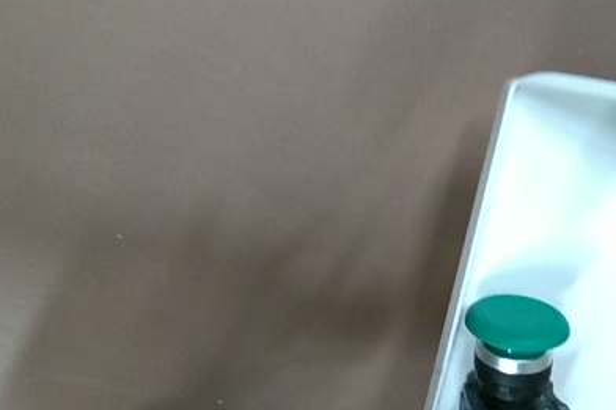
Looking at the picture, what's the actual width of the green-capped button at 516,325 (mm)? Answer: 38
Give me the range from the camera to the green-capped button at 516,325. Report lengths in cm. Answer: 22.4
